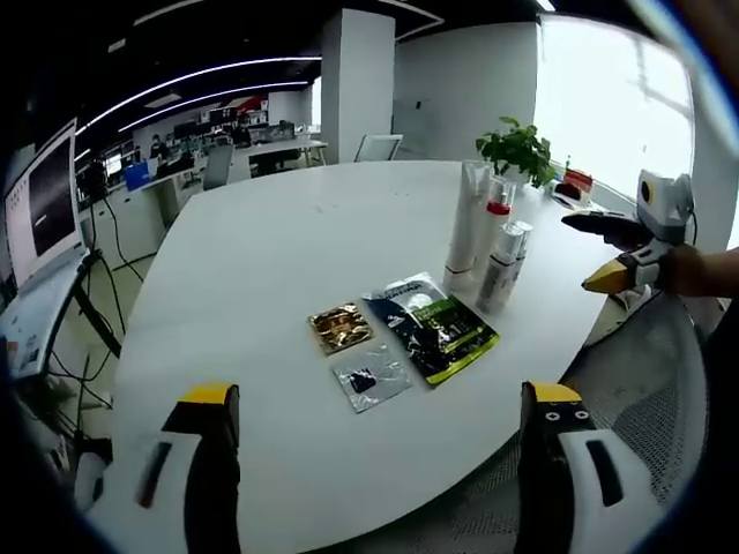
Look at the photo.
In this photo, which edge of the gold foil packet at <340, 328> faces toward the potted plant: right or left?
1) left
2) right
2) right
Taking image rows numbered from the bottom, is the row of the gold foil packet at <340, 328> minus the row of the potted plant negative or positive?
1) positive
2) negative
2) negative
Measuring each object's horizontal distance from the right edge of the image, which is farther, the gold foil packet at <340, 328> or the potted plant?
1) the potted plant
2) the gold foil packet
2) the gold foil packet
